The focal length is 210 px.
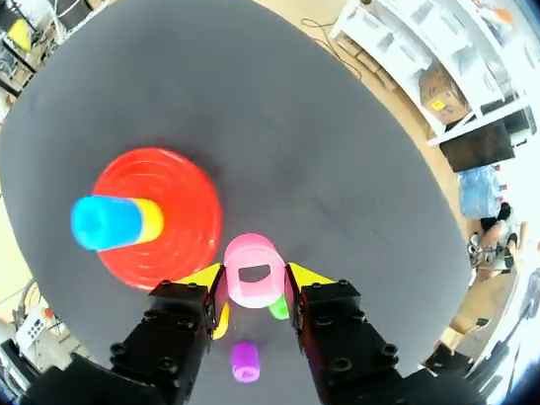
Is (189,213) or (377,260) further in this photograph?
(377,260)

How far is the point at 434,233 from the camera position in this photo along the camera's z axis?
30.0 cm

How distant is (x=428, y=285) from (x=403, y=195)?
7.93 inches

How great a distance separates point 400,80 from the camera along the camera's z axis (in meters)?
1.012

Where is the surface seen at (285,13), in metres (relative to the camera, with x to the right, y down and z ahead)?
(0.134, -1.403, 1.074)

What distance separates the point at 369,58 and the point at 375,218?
1.412 meters

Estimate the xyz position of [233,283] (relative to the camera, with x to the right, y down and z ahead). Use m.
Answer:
(-0.020, 0.044, 0.107)

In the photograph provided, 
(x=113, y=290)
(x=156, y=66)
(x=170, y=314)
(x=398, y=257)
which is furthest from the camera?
(x=398, y=257)

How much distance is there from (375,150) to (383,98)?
123.2cm

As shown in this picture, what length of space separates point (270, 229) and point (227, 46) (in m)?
0.275

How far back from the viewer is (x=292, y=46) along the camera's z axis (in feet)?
0.873

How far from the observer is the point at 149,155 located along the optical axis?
205mm

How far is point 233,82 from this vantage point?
0.812 ft

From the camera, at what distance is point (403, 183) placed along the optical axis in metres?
0.287

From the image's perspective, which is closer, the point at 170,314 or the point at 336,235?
the point at 170,314

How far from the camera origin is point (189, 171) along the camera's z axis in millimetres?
213

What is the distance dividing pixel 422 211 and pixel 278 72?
32.7 centimetres

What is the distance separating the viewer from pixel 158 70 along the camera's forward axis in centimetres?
22.9

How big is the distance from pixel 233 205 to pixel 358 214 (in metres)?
0.168

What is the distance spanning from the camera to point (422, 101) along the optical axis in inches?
40.21

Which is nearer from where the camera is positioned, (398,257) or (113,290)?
(113,290)

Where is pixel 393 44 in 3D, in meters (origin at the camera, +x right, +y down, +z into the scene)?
(0.804, -0.984, 0.865)

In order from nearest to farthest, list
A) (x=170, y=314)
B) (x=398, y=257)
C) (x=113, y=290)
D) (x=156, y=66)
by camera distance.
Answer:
1. (x=170, y=314)
2. (x=113, y=290)
3. (x=156, y=66)
4. (x=398, y=257)
